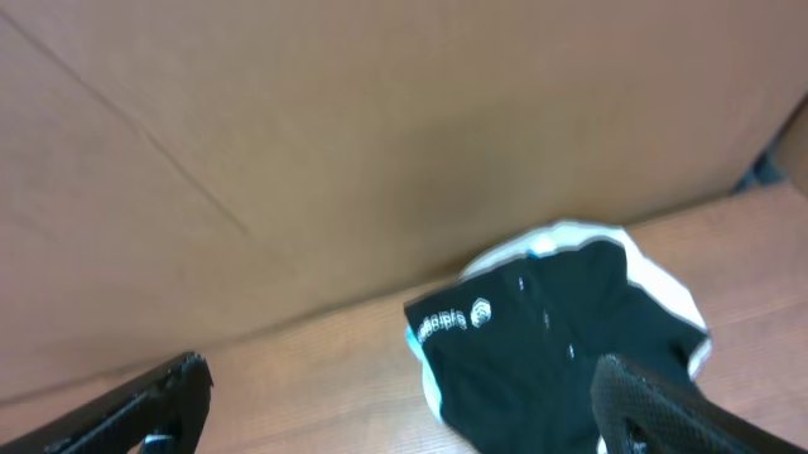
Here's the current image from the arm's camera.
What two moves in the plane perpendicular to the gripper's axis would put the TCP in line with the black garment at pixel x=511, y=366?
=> 10.1 cm to the right, then 20.2 cm down
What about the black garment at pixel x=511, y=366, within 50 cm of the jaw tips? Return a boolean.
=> True
